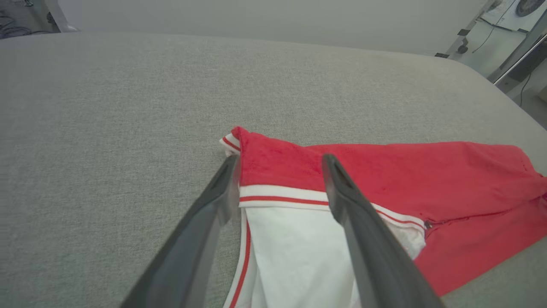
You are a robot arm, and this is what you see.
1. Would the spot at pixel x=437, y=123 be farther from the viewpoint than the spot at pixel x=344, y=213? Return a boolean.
true
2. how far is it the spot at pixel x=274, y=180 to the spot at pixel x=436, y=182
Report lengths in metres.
0.202
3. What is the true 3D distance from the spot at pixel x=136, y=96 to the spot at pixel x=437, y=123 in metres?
0.422
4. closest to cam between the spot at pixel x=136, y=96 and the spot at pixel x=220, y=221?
spot at pixel x=220, y=221
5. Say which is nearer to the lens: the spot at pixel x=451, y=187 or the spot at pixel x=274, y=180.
spot at pixel x=274, y=180
